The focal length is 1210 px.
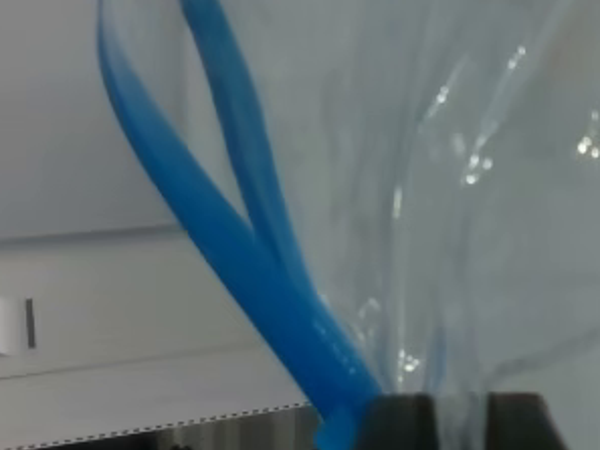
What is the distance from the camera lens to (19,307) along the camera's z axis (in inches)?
60.84

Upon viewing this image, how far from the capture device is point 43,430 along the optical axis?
1.651 meters

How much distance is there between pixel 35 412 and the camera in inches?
64.34

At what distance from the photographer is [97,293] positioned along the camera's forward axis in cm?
155.3

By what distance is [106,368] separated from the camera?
1619 mm

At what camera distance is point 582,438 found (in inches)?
12.86

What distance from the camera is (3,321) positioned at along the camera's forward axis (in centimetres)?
155.2

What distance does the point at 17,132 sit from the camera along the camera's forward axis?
0.962 metres

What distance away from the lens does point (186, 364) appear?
164.1 cm
